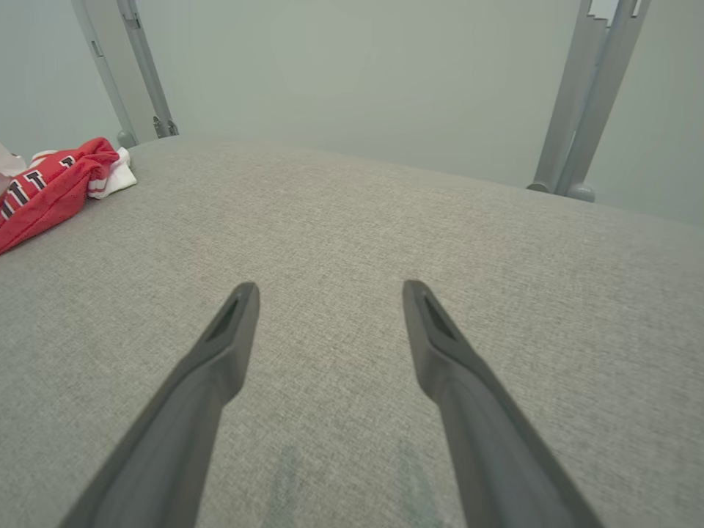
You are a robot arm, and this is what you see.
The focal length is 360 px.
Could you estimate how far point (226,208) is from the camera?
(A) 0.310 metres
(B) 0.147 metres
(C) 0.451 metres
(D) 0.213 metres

A

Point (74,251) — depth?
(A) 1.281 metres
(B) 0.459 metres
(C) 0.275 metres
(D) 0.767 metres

C

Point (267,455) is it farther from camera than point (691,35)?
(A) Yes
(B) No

B

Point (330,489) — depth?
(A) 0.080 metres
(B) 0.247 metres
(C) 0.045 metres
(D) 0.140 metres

D

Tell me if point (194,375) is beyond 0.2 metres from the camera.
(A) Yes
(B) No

B

